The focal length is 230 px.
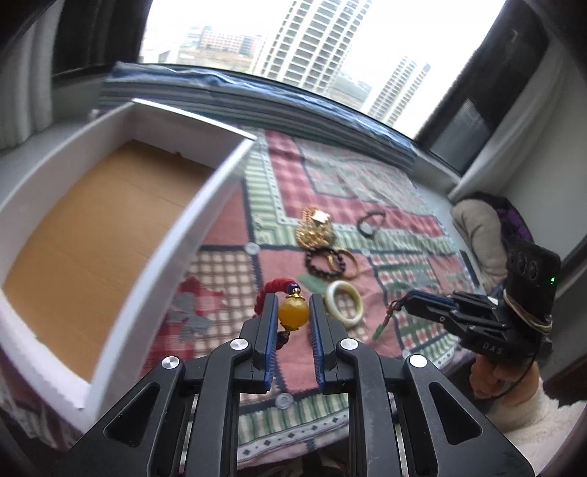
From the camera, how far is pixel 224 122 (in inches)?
22.08

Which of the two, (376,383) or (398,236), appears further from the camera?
(398,236)

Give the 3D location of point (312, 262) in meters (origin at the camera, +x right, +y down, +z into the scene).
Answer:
(0.036, 0.034, 0.398)

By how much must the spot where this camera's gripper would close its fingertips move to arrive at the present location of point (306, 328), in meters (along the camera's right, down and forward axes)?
(0.022, 0.091, 0.186)

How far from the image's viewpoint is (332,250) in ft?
1.383

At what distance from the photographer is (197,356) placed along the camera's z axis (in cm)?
23.6

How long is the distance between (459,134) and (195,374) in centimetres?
155.1

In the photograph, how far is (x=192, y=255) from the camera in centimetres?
30.5

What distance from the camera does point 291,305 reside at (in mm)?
123

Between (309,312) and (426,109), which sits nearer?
(309,312)

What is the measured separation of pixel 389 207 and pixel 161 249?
0.618 m

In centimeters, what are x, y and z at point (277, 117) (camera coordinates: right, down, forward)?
(-4.4, -38.1, 61.1)

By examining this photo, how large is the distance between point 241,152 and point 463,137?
55.47 inches

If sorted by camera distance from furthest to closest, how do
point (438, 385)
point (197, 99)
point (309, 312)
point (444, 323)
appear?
point (197, 99), point (444, 323), point (309, 312), point (438, 385)

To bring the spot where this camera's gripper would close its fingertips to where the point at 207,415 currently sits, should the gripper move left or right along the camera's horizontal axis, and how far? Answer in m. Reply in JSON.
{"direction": "left", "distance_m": 0.024}

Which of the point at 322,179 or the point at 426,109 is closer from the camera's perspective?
the point at 322,179

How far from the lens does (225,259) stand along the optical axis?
0.334 meters

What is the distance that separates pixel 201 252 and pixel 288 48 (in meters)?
0.735

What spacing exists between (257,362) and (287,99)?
69.5 cm

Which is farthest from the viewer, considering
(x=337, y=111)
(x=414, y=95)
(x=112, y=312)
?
(x=414, y=95)

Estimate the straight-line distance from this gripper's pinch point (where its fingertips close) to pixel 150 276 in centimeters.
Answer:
13.8

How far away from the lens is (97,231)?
0.848 ft

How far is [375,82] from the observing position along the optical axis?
2.321 feet

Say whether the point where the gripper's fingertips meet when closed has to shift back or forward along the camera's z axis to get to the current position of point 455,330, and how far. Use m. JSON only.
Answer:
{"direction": "forward", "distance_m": 0.025}

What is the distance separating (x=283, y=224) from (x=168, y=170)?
10.11 inches

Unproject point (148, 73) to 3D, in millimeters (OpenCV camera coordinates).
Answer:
(-418, -497, 419)

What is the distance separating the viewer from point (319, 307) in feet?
0.383
